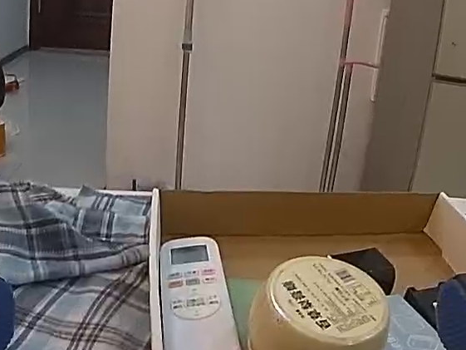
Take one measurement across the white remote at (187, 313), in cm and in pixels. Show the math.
Actual span ≈ 4.0 cm
Endpoints: (162, 317), (231, 307)
Span in pixels = √((231 - 162)² + (317 - 307)²) = 70 px
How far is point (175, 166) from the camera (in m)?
1.84
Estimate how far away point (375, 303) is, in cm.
24.2
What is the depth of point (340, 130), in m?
1.57
